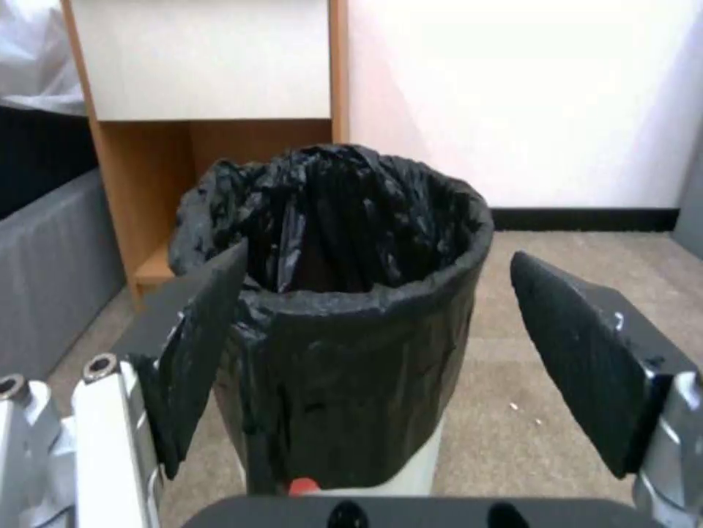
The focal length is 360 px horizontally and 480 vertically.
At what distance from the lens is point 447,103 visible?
0.84m

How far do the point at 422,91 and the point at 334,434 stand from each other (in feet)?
2.38

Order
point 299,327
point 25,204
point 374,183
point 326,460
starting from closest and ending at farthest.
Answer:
point 299,327 → point 326,460 → point 374,183 → point 25,204

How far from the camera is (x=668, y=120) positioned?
832 millimetres

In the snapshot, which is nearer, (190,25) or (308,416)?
(308,416)

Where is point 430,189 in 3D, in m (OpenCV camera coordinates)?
(0.083, -0.057, 0.370)

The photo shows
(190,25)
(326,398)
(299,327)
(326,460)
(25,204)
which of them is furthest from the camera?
(25,204)

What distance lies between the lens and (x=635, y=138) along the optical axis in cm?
84.7

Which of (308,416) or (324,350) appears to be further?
(308,416)

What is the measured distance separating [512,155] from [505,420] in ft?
1.80

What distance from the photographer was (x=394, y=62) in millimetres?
815

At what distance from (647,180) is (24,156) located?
1283 millimetres

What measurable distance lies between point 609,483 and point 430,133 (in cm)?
62.4

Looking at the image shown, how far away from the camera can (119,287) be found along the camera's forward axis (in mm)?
696

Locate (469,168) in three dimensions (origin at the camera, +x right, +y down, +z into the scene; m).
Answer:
(0.296, -0.175, 0.883)

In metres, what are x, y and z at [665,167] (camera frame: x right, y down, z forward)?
(0.772, -0.174, 0.866)

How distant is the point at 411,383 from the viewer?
0.24m

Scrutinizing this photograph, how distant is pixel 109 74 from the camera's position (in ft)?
1.69

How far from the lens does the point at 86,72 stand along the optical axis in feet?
1.69

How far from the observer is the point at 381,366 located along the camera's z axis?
0.22 m

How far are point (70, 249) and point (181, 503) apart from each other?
0.39m

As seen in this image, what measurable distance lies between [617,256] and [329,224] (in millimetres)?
781
